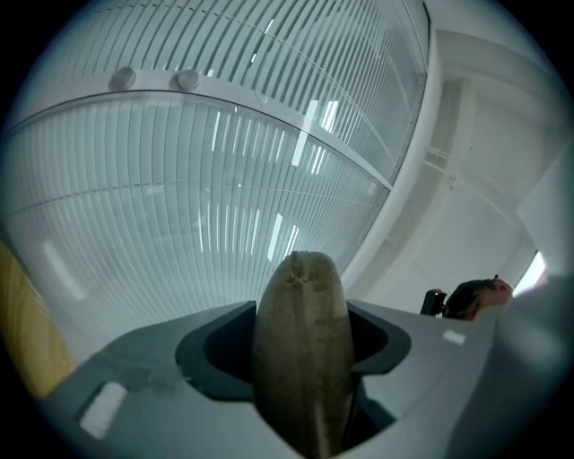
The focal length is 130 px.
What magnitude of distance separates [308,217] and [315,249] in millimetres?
225

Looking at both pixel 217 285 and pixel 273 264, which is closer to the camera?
pixel 217 285

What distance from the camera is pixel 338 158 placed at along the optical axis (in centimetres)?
40.7

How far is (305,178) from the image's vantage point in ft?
1.226

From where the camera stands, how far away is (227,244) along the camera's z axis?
0.331 metres

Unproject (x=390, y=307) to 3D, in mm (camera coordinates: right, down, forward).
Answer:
(1673, 1277, 1810)

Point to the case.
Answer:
(301, 295)

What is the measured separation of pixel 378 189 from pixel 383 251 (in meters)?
1.676

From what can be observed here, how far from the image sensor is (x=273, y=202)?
35.2cm

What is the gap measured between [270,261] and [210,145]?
391mm

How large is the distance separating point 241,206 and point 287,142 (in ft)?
0.602

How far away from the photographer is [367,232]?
1.086 metres

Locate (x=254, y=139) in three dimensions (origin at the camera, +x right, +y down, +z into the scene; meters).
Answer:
(-0.074, -0.185, 0.235)

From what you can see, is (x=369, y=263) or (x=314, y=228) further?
(x=369, y=263)

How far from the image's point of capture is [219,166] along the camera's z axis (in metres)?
0.226

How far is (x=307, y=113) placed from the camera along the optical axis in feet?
0.844

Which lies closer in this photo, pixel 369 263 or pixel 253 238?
pixel 253 238

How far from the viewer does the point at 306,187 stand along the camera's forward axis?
395mm
